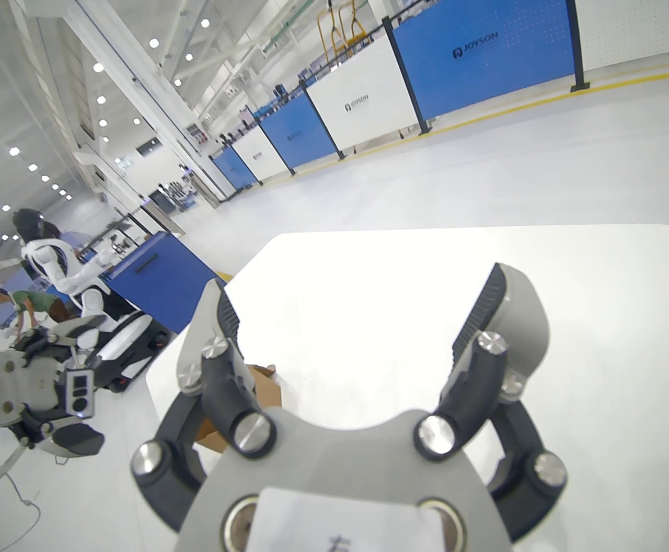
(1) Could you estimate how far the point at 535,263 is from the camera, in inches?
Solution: 14.1 in
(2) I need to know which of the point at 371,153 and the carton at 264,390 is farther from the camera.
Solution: The point at 371,153
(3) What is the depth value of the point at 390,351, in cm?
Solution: 36.6 cm
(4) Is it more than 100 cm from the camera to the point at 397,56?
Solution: Yes
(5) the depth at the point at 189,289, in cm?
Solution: 155.0 cm
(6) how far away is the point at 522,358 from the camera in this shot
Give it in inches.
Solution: 2.9 in
